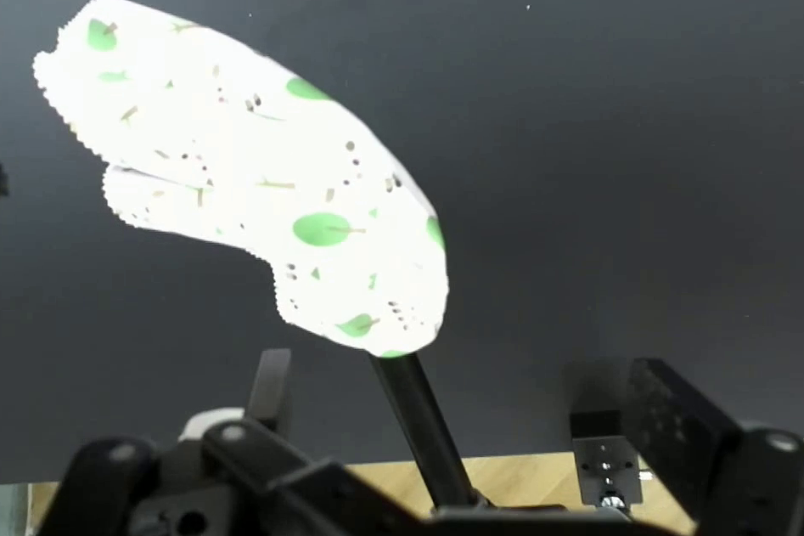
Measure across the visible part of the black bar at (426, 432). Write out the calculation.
Physical span ≈ 1.9 cm
Edges: (407, 442), (445, 423)
Apparent span = √((445 - 407)² + (442 - 423)²) = 42 px
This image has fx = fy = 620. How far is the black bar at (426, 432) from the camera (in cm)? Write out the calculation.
Depth = focal length · physical span / apparent span = 620 · 1.9 / 42 = 28.0 cm
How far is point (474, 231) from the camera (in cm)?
46.1
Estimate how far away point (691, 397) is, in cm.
13.5
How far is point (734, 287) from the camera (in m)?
0.431
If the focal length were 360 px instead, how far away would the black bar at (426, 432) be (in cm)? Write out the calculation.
Depth = focal length · physical span / apparent span = 360 · 1.9 / 42 = 16.3 cm
